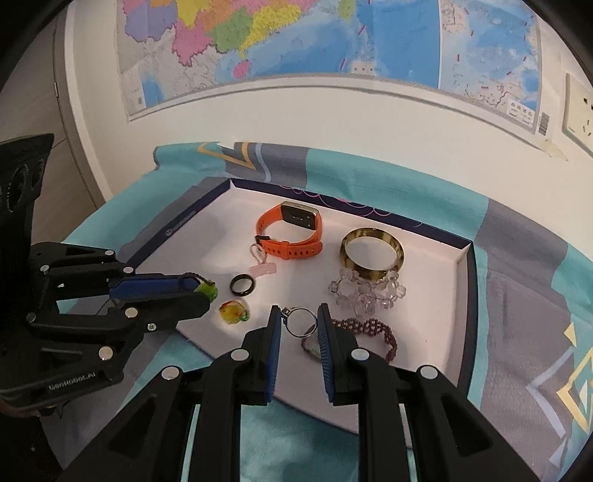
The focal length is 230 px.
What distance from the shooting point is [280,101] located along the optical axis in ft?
0.90

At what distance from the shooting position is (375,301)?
0.560ft

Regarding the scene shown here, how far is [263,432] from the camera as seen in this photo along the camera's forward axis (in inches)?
4.43

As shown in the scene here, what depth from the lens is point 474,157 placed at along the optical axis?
7.59 inches

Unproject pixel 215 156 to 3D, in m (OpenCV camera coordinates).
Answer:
(-0.155, -0.188, 0.379)

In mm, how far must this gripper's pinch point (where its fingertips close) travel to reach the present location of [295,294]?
56

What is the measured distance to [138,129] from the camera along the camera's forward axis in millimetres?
472

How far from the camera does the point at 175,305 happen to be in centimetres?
11.1

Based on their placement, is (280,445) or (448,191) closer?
(280,445)

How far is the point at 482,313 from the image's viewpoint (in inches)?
5.93

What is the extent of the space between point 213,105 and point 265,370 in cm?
42.5

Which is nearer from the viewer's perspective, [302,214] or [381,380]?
[381,380]

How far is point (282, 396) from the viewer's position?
0.421ft

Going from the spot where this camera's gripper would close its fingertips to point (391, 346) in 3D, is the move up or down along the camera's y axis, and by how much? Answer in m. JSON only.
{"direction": "down", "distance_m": 0.029}

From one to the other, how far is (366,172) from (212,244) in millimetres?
208

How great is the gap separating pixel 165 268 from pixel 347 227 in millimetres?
197

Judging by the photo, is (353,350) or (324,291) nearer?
(353,350)

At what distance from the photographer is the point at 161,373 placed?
62mm

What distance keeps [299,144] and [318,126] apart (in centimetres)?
4.4

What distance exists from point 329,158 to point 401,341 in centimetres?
24.2

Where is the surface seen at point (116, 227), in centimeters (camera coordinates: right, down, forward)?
(-29.9, -4.7, 28.4)

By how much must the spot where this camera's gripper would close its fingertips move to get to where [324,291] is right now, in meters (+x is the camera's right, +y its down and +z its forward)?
(0.021, -0.008, 0.056)

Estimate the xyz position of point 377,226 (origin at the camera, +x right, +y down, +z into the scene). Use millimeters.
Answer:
(81, -31, 220)

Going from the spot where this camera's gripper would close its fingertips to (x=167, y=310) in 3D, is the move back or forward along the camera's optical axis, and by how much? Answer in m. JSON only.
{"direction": "back", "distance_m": 0.023}

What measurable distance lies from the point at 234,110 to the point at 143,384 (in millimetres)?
397

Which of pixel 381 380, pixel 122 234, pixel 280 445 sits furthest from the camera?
pixel 122 234

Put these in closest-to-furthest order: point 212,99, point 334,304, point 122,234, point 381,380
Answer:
point 381,380 → point 334,304 → point 122,234 → point 212,99
